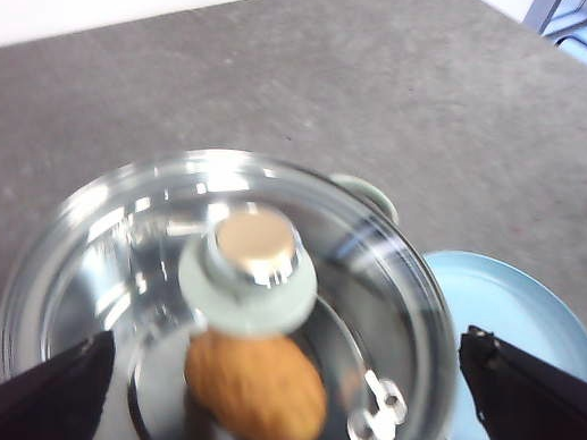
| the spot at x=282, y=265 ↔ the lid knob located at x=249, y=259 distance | 0.016 m. |
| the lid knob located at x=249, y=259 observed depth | 0.246 m. |
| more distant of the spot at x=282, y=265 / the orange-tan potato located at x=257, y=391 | The orange-tan potato located at x=257, y=391. |
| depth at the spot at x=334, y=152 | 0.614 m. |
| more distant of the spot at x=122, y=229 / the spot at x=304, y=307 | The spot at x=122, y=229. |
